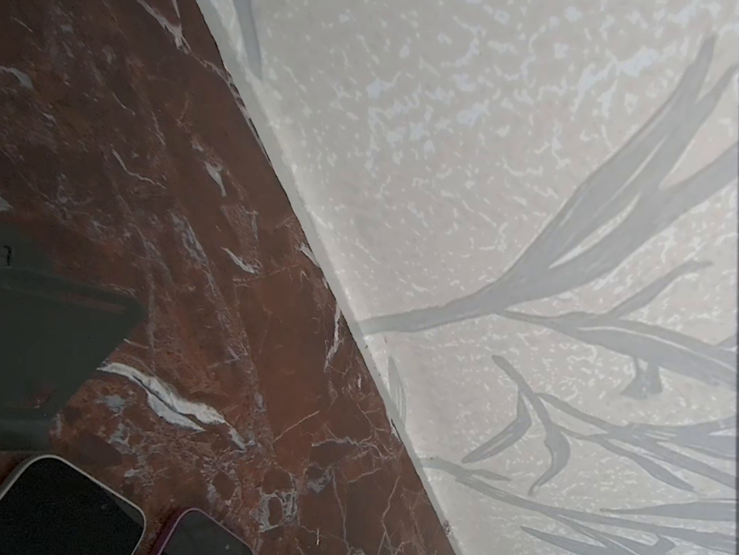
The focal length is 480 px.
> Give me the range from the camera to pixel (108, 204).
Roughly 304 millimetres.
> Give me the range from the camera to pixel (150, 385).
Roughly 305 millimetres.
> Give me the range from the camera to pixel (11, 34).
Roughly 279 millimetres.
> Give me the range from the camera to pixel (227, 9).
Roughly 424 millimetres.
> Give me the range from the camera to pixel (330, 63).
Roughly 415 millimetres.
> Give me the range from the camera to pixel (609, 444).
Roughly 495 millimetres.
